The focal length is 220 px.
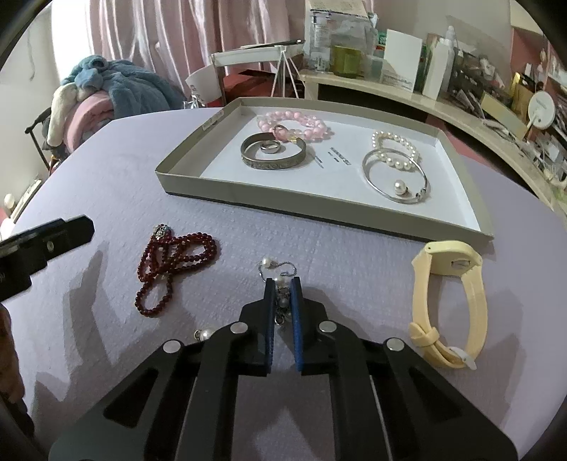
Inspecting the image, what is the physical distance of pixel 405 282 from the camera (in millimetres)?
127

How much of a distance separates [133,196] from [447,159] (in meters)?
0.368

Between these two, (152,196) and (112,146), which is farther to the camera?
(112,146)

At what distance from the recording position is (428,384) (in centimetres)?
4.5

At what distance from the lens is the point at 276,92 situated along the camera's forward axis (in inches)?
20.14

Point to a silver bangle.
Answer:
(273, 154)

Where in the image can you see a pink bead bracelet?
(297, 124)

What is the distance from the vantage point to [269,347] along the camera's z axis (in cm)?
7.2

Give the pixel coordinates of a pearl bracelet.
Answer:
(395, 149)

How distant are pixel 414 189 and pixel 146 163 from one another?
12.18 inches

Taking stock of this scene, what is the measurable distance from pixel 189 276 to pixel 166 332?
42 mm

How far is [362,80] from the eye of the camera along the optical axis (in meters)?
0.487

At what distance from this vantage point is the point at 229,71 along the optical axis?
2.323 ft

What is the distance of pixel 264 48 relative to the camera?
41.3 centimetres

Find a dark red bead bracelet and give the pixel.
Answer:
[174, 262]

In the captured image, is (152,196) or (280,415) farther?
(152,196)

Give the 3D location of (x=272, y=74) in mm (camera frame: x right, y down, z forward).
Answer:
(-39, -566, 646)

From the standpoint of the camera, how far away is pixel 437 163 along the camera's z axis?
210 millimetres

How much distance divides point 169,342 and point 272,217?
117 mm

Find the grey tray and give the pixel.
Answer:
(184, 170)

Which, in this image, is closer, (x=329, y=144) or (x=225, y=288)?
(x=225, y=288)

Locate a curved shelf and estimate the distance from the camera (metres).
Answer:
(437,106), 0.426 metres

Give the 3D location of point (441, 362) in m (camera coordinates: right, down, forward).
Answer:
(0.088, 0.073, 0.080)
